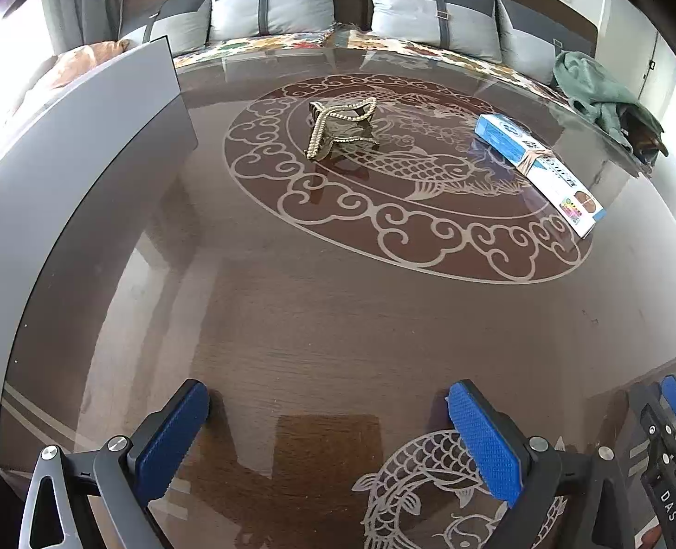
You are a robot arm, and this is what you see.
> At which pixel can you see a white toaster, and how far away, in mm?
no white toaster in this image
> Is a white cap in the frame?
no
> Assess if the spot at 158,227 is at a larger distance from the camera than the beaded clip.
no
